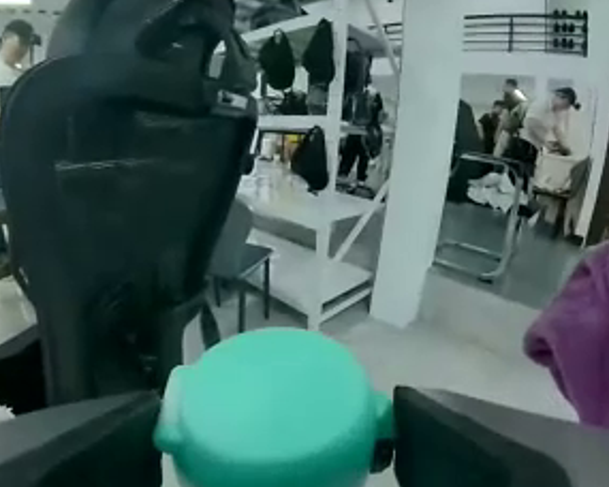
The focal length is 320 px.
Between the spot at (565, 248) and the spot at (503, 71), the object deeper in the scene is the spot at (503, 71).
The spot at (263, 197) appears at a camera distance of 1.6 m.
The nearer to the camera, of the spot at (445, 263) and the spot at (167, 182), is the spot at (167, 182).
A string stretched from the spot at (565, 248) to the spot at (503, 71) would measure 5.3 m.
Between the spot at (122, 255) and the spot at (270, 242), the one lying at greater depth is the spot at (270, 242).
